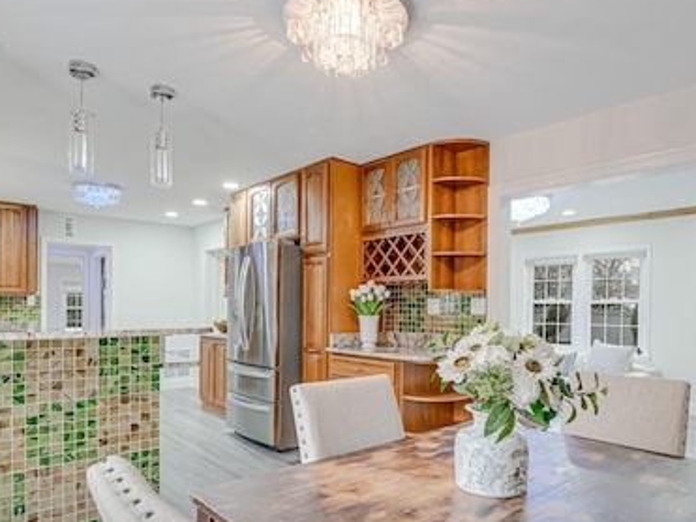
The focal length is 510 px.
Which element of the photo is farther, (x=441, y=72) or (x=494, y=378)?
(x=441, y=72)

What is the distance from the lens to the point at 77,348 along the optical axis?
243 cm

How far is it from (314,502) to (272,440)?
3076mm

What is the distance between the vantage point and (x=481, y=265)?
369 cm

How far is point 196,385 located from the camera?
736 cm

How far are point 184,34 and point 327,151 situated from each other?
5.79ft

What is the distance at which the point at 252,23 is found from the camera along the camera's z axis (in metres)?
2.27

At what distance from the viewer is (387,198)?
413 centimetres

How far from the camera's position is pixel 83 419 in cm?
241

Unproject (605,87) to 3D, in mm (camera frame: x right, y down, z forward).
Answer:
(1359, -900, 2732)

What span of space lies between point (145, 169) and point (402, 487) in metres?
4.10

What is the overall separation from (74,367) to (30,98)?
1.67 m

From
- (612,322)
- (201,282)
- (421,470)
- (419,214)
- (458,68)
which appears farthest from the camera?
(201,282)

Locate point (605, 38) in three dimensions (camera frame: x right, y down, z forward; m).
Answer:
(1.12, -0.95, 2.27)

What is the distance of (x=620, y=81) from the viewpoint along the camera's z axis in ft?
8.73

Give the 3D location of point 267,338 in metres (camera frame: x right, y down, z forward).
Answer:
(-0.67, 0.67, 4.28)

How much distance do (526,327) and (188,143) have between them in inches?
205

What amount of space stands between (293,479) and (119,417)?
155 cm

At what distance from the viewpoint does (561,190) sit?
10.7 feet

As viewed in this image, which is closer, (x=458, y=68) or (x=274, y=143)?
(x=458, y=68)

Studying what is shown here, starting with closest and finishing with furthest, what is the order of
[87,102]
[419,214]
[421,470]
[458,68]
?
1. [421,470]
2. [458,68]
3. [87,102]
4. [419,214]

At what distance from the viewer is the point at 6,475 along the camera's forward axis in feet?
7.27

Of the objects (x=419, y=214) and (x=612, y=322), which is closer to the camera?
(x=419, y=214)
